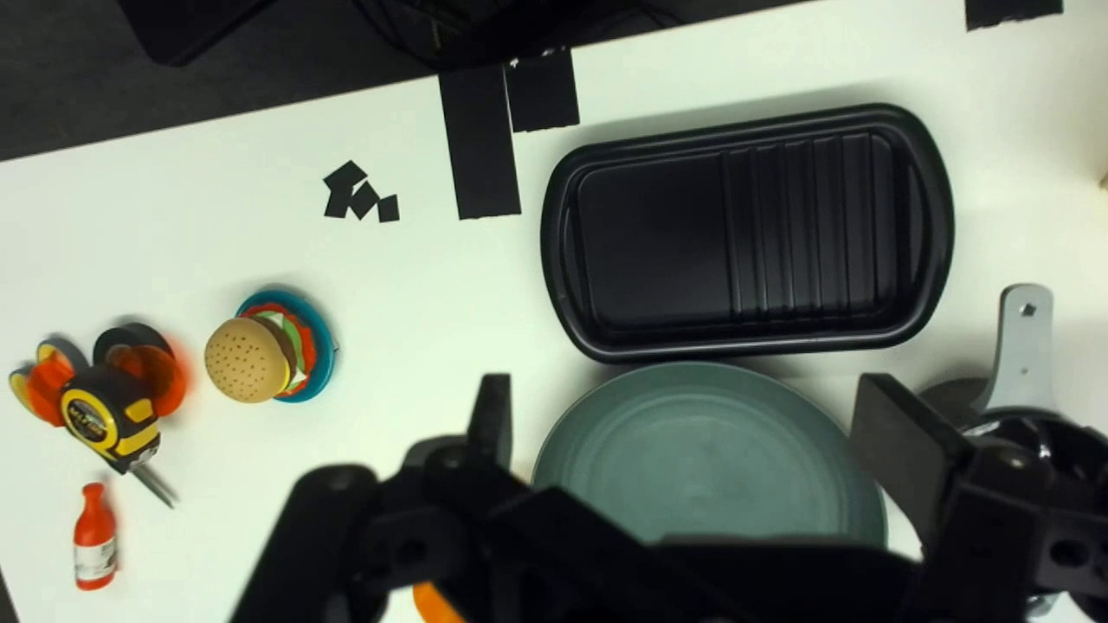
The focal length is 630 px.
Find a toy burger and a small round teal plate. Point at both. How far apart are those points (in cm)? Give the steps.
Toy burger: pixel (271, 347), depth ≈ 48.2 cm
Small round teal plate: pixel (694, 448), depth ≈ 47.9 cm
Difference across the image ≈ 32.9 cm
Depth difference = 48.2 - 47.9 = 0.3 cm
Straight-line distance = √(difference across the image² + depth difference²) = √(32.9² + 0.3²) = 32.9 cm
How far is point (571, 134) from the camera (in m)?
0.45
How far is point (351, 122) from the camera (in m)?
0.48
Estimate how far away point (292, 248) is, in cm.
52.0
